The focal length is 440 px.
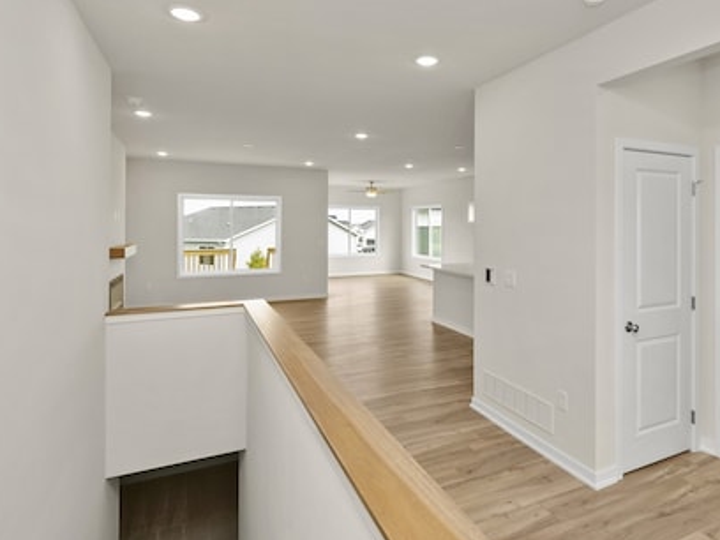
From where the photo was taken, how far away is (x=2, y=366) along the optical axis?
1766mm

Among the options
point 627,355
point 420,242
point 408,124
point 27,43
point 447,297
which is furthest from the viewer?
point 420,242

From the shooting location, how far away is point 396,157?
7.16 meters

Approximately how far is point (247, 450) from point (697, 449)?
3336mm

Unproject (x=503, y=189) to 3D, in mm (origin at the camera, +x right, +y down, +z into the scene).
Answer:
(1142, -636, 3267)

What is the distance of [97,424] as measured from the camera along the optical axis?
3396 millimetres

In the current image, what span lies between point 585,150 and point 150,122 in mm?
4737

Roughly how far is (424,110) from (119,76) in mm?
2591

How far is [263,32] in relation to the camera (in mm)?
2633

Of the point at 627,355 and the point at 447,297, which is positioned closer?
the point at 627,355

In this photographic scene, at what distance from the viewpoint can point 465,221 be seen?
9.73 meters

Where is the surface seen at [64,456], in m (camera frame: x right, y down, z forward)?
(-1.46, 0.92, 2.59)

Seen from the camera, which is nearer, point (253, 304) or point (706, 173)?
point (706, 173)

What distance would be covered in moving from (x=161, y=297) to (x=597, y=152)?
25.7 ft

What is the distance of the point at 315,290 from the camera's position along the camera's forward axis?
937 cm

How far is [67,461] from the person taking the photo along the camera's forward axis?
105 inches

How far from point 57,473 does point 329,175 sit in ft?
26.2

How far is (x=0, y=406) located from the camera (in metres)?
1.77

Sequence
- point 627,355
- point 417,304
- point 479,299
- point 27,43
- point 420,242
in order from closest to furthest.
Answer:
point 27,43 → point 627,355 → point 479,299 → point 417,304 → point 420,242

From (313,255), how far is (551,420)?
22.5 feet

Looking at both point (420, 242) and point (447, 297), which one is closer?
point (447, 297)

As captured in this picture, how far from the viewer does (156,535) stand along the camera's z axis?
472cm

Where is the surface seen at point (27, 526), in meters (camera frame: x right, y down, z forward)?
(-1.27, 0.99, 2.06)
